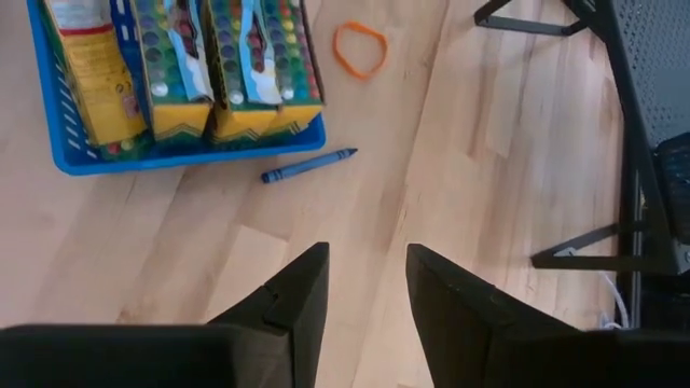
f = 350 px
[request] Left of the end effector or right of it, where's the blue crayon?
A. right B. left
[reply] B
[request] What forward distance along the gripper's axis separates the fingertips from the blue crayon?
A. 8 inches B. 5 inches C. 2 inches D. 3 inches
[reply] A
